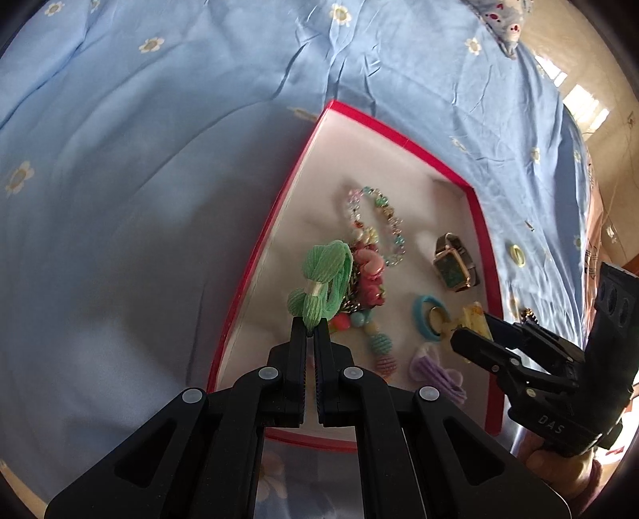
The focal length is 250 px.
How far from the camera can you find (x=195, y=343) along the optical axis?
10.8 cm

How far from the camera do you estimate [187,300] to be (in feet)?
0.38

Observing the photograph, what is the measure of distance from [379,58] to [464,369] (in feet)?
1.62

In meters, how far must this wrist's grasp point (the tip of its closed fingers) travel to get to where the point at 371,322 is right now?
0.04

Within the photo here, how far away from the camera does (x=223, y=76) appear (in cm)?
25.0

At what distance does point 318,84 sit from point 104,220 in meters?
0.35

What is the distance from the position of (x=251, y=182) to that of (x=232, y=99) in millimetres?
152

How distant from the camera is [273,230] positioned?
15.6cm

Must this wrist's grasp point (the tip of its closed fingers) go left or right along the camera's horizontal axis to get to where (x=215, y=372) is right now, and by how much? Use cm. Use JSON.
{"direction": "left", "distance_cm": 3.8}

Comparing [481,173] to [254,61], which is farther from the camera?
[481,173]

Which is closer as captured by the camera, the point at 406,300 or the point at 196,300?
the point at 196,300

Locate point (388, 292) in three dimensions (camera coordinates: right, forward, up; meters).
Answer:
(0.057, 0.168, -0.021)

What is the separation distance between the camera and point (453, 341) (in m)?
0.14

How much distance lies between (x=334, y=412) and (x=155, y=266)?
11.0 centimetres

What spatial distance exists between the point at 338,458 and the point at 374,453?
0.304ft

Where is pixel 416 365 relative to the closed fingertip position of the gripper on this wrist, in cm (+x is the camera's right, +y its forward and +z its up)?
(7.2, 1.2, -3.3)

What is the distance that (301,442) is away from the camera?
0.09m

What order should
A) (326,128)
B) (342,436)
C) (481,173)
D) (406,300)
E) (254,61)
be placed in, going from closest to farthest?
(342,436) → (406,300) → (326,128) → (254,61) → (481,173)

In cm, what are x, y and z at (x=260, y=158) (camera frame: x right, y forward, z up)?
(-3.6, 17.2, 7.9)

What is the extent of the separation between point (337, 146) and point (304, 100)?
4.79 inches

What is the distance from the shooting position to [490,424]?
5.13 inches

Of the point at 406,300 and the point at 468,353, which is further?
the point at 406,300

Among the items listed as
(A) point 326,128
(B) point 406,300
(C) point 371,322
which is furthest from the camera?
(A) point 326,128

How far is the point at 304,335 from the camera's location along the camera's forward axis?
104 millimetres

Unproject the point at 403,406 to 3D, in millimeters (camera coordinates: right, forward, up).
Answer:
(30, 65, -46)

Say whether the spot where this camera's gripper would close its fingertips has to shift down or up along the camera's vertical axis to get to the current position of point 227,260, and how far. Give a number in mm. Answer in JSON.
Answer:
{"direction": "up", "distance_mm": 36}

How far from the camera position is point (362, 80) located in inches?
13.23
